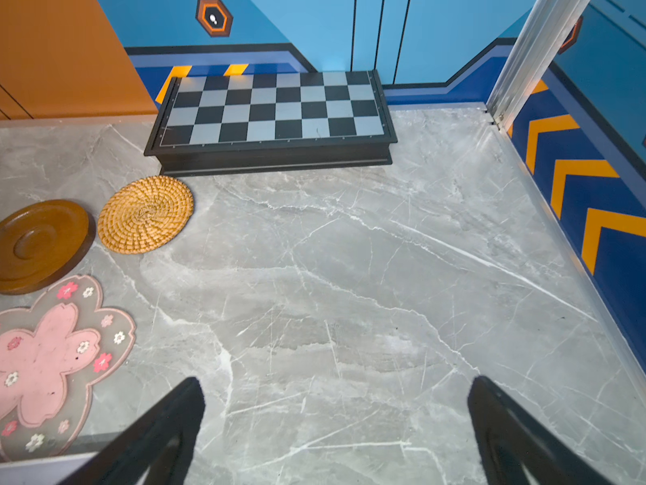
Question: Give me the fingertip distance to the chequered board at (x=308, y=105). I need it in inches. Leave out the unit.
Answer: 14.4

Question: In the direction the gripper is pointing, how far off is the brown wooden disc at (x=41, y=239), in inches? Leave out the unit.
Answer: 8.4

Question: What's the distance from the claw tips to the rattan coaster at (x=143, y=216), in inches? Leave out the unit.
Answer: 13.1

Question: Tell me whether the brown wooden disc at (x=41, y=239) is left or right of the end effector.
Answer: left

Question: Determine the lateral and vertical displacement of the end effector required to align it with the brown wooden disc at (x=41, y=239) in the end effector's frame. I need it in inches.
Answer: 13.0 left / 2.2 down

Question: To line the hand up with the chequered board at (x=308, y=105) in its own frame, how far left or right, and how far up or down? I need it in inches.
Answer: 1.3 left / 2.6 up

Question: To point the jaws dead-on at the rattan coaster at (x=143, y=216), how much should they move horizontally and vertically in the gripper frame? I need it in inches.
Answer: 8.9 left / 1.6 down

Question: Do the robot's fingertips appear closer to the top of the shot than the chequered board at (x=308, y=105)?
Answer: no

